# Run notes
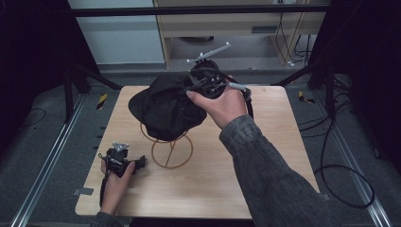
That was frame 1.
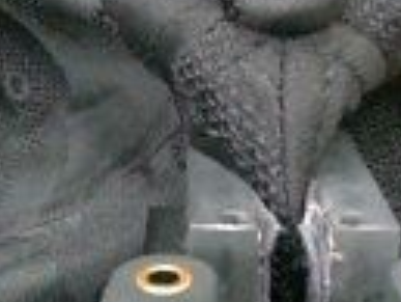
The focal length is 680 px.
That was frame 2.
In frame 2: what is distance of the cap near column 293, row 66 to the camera 10.0 cm
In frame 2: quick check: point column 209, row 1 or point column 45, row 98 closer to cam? point column 209, row 1
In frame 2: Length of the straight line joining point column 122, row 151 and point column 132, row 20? 2.3 cm
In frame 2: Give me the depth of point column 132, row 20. 10.6 cm
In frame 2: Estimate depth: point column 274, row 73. 10.0 cm
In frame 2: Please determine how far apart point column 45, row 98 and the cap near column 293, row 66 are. 5.2 cm
